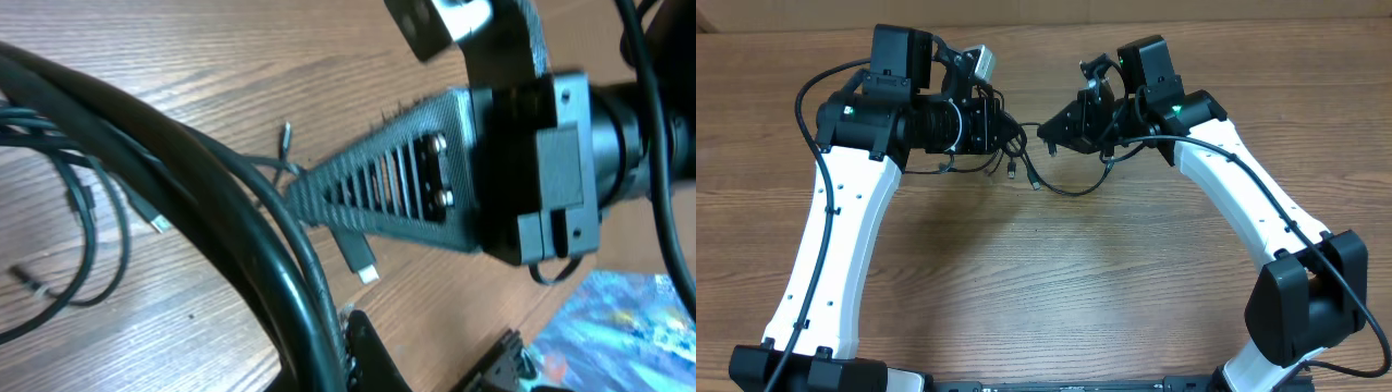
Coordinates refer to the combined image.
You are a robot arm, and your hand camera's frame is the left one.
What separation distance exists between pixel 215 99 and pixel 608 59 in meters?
0.789

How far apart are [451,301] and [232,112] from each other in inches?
15.74

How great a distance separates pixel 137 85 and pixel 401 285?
373 millimetres

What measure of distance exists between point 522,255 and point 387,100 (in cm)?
40.9

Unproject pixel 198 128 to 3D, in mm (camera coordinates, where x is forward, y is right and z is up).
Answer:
(352, -143, 64)

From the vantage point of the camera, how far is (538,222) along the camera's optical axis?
0.422 feet

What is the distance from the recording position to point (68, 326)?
281 mm

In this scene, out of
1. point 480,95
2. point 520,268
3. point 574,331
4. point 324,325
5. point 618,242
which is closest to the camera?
point 324,325

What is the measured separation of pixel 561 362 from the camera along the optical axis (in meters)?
1.066

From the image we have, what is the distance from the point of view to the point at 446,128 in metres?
0.145

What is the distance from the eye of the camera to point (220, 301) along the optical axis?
35.2cm

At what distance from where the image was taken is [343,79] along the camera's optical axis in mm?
465

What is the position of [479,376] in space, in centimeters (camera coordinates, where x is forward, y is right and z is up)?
(54.4, 19.3, -26.4)

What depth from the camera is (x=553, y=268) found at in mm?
745

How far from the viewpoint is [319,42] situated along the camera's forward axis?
44.8 cm

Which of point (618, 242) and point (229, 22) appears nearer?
point (229, 22)

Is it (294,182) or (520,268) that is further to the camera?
(520,268)
